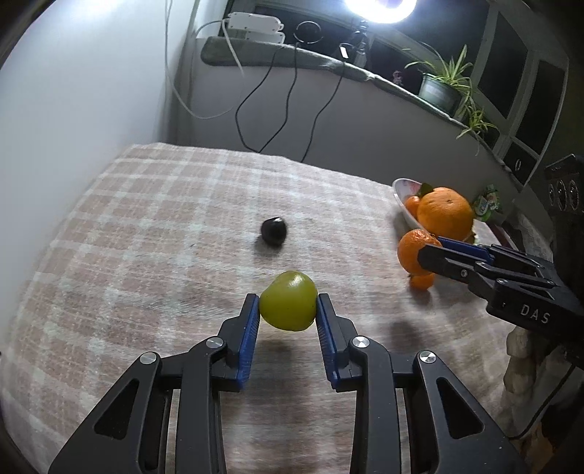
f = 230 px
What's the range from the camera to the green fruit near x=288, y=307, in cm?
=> 10.5
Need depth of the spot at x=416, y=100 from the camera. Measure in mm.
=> 471
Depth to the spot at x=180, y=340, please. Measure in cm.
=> 11.6
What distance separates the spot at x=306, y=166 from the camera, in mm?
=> 323
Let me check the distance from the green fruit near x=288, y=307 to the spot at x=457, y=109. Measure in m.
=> 0.861
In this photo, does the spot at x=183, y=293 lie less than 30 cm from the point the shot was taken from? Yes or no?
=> yes
